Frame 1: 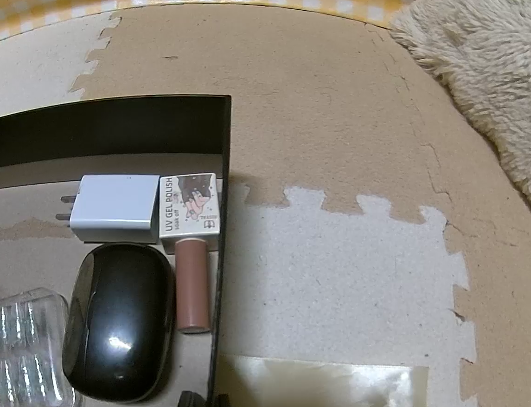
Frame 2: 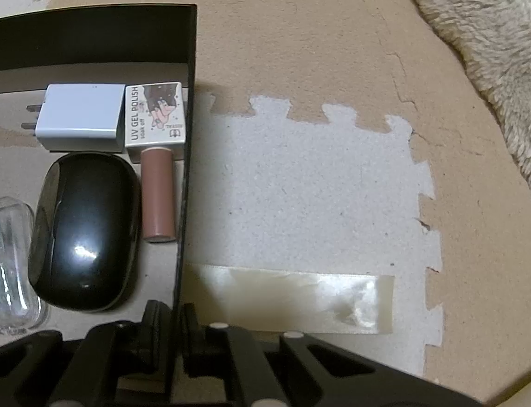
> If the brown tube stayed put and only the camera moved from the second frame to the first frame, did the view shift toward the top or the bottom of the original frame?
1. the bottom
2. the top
2
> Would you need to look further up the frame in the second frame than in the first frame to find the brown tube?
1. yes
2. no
1
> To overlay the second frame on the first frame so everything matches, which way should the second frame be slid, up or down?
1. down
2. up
1
